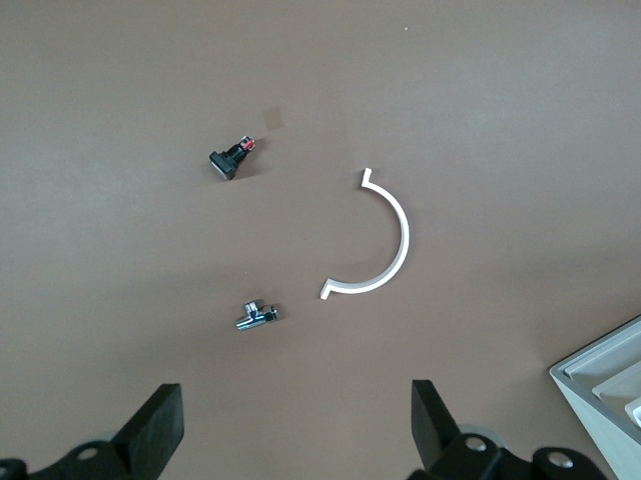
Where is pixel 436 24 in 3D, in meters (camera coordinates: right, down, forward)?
(0.150, -0.293, 0.512)

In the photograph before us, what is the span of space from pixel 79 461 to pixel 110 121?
55.2cm

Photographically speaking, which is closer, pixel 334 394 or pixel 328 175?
pixel 328 175

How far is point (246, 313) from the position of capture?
57.7 centimetres

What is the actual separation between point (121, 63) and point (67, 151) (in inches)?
5.80

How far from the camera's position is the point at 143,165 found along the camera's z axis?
55.0cm

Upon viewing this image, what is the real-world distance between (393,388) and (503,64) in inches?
19.19

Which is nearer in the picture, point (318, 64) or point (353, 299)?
point (318, 64)

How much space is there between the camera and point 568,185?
0.538 metres

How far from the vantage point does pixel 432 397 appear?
0.132 meters

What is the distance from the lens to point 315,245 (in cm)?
56.1

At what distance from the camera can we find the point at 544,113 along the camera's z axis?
52.5 cm

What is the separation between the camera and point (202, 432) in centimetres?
60.9

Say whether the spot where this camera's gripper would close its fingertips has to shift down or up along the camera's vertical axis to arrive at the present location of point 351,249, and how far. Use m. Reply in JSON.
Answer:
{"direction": "up", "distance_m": 0.055}

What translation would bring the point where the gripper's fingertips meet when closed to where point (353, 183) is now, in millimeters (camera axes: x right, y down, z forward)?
(52, -148, 382)

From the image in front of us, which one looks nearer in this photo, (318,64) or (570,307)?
(318,64)

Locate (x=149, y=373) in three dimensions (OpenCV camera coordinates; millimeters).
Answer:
(-269, 200, 597)

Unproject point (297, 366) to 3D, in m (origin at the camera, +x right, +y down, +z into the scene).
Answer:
(-0.039, 0.186, 0.589)

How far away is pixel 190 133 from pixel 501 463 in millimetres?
543

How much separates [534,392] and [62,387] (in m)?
0.730

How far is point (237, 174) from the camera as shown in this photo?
0.549m

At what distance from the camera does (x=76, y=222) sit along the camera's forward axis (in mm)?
565

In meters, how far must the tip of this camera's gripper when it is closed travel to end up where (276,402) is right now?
0.475

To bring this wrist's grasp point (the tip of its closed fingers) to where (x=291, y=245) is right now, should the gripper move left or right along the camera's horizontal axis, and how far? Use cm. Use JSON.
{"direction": "left", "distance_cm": 3.5}

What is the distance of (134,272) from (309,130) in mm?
331
